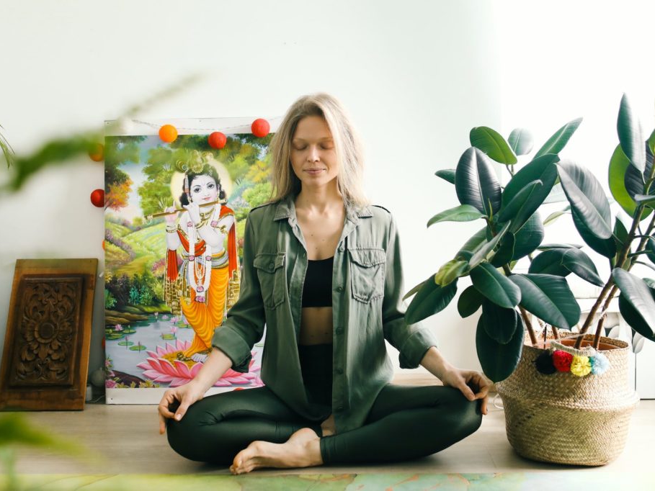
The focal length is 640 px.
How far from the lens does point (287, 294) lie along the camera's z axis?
1909mm

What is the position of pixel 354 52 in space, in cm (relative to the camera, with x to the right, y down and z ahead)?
(11, -80, 266)

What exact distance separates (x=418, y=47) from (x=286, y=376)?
58.6 inches

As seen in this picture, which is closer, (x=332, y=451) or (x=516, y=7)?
(x=332, y=451)

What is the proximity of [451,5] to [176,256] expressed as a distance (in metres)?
1.53

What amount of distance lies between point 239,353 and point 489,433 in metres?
0.92

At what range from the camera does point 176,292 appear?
8.74ft

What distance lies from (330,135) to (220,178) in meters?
0.90

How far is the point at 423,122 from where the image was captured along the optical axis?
8.75ft

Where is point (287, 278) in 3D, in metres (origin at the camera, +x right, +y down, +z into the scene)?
(-0.12, 0.10, 1.95)

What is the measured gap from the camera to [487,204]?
1.77 metres

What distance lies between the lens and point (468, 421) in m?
1.83

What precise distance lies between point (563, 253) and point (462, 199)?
1.12ft

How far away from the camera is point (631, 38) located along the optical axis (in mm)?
2517

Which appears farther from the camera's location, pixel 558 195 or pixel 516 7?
pixel 516 7

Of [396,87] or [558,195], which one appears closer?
[558,195]

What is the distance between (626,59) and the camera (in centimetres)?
252

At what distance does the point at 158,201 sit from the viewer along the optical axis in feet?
8.77

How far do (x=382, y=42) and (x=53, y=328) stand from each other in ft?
5.88

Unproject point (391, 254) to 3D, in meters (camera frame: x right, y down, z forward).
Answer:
(0.21, 0.03, 2.05)

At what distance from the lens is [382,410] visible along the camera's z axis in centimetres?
192
